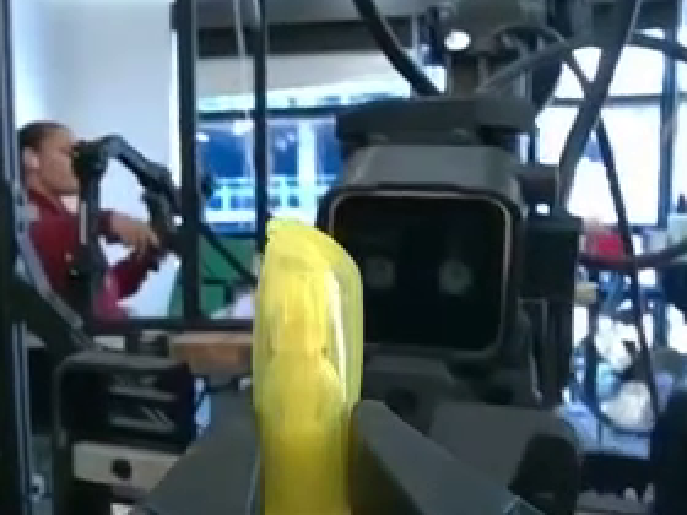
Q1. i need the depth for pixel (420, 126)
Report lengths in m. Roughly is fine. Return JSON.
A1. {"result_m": 0.25}

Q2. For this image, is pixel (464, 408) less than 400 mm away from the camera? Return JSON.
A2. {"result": true}

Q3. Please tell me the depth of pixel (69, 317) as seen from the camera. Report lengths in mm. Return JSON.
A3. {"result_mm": 558}

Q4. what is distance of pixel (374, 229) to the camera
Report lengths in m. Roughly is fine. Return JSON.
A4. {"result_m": 0.20}

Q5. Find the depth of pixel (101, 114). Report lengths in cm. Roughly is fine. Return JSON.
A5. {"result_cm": 376}

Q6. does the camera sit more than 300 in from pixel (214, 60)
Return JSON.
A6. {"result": false}

